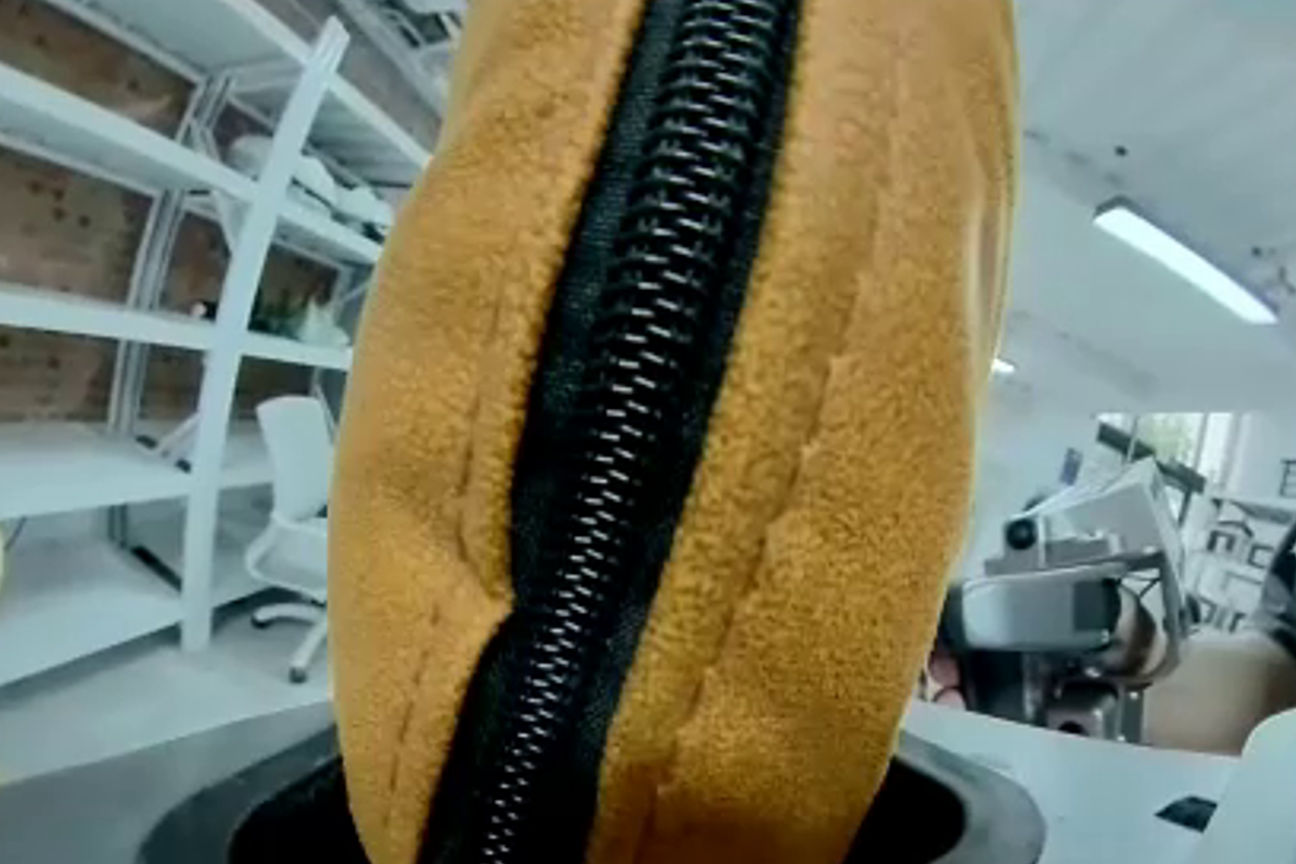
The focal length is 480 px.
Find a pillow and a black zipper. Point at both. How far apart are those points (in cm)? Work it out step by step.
Pillow: pixel (678, 281), depth: about 6.8 cm
Black zipper: pixel (630, 347), depth: about 6.9 cm
Gap in the image plane: about 1.2 cm
Depth gap = 6.9 - 6.8 = 0.1 cm
Total distance = sqrt(gap in the image plane^2 + depth gap^2) = sqrt(1.2^2 + 0.1^2) = 1.2 cm
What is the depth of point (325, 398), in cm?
211.2
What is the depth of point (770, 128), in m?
0.07
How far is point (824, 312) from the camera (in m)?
0.07
